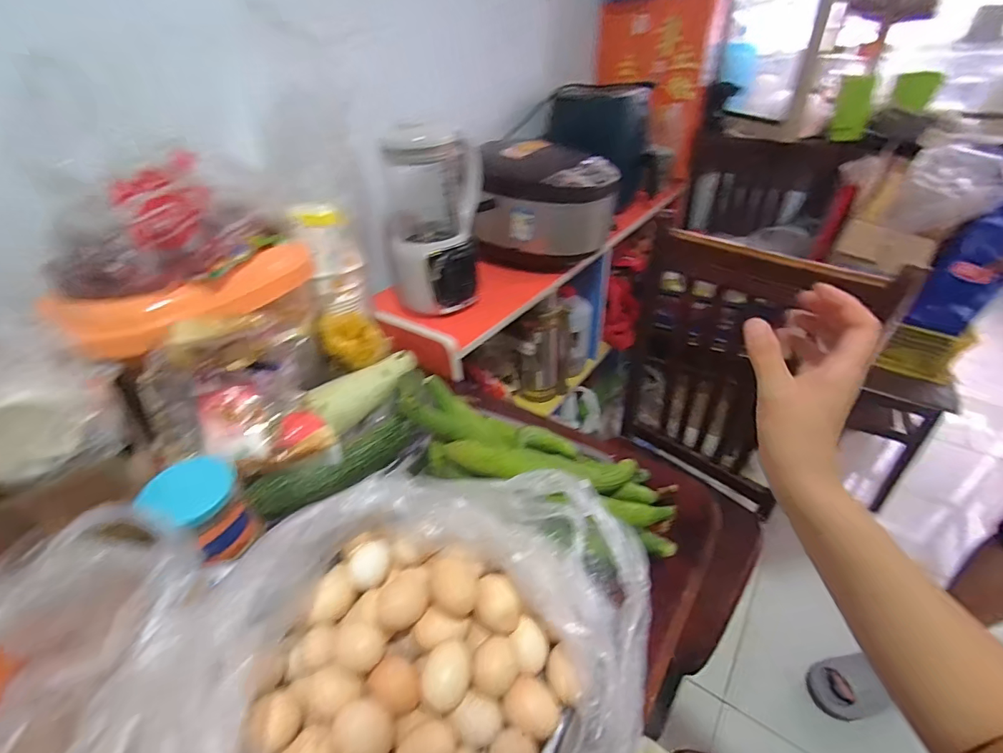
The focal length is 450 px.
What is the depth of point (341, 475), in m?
0.559
